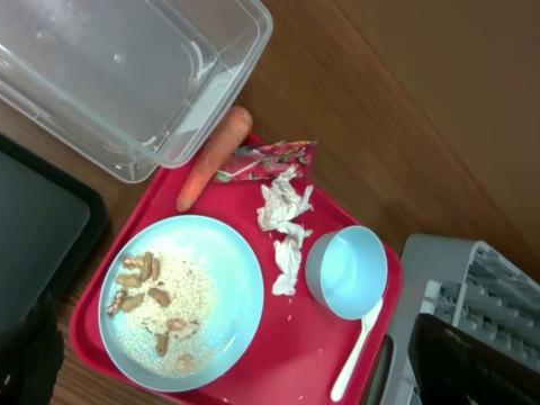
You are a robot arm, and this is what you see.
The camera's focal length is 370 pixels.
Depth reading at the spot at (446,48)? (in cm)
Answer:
52.7
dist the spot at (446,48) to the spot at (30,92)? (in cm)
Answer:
52.1
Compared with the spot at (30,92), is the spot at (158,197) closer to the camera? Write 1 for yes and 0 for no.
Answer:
0
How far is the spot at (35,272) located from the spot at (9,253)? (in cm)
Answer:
2.8
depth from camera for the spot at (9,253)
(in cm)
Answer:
30.2
